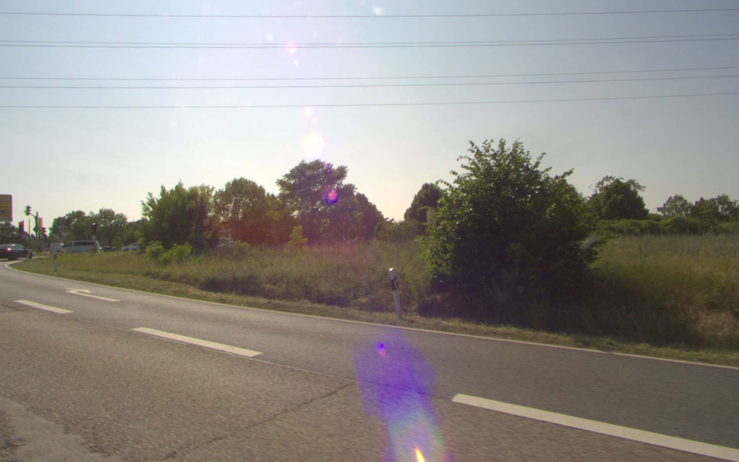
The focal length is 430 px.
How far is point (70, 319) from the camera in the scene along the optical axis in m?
8.23

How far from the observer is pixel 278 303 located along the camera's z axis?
10.7m

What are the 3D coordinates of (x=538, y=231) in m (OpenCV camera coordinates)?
(3.83, 0.02, 10.07)

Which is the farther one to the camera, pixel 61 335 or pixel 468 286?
pixel 468 286

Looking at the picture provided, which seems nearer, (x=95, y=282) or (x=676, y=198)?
(x=95, y=282)

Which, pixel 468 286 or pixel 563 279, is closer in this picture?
pixel 563 279

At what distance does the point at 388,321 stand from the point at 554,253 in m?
4.45

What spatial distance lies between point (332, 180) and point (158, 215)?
57.4ft

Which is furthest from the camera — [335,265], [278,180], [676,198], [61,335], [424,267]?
[676,198]

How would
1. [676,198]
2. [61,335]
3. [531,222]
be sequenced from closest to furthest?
[61,335] < [531,222] < [676,198]

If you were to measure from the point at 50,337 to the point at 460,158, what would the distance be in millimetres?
9335

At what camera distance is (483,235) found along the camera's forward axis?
35.2 feet

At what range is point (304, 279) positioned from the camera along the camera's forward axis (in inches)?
525

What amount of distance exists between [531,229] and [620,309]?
7.83 ft

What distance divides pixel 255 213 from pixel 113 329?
134 ft

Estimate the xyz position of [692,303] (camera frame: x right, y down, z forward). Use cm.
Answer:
(654, 142, 907)

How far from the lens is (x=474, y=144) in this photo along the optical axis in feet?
38.0

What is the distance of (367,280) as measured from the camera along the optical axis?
493 inches

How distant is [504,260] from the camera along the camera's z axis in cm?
1080

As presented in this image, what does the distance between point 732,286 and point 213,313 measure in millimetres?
10920

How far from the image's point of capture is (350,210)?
48796mm

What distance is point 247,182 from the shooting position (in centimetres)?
5059

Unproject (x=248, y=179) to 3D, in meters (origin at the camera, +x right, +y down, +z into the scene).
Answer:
(-14.60, -5.91, 51.37)
